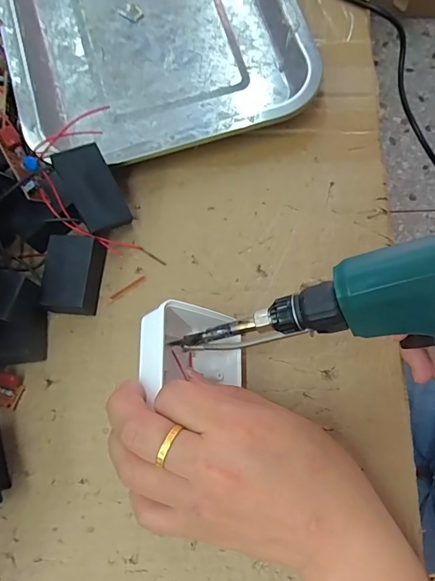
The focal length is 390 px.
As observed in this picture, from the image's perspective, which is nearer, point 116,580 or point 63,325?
point 116,580

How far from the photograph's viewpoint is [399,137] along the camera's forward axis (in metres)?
1.277

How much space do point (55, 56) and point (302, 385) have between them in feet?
1.050

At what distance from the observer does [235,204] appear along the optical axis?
0.975 ft

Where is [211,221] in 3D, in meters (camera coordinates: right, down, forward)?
(0.001, -0.043, 0.296)

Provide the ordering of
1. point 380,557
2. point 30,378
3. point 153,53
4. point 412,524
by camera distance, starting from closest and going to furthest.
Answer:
point 380,557
point 412,524
point 30,378
point 153,53

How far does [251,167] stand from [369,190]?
8.7 centimetres

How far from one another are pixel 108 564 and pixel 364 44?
41.0cm

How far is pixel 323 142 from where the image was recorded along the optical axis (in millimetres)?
305

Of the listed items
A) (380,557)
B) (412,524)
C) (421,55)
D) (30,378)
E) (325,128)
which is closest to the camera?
(380,557)

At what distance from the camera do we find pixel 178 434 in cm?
16.4

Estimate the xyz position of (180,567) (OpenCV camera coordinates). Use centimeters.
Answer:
(-2.1, 16.0, 20.7)

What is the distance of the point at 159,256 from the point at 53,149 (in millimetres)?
102

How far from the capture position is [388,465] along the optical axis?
20.4 cm

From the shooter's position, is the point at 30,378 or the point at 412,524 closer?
the point at 412,524

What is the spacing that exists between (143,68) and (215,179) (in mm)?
112

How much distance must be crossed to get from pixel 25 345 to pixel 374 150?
0.889ft

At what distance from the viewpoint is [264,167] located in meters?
0.305

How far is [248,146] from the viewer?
314 mm

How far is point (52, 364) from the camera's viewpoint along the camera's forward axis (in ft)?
0.895

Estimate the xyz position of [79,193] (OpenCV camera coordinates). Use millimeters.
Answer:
(-80, -54, 286)

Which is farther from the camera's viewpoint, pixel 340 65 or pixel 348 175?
pixel 340 65

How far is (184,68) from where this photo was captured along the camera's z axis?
13.75 inches
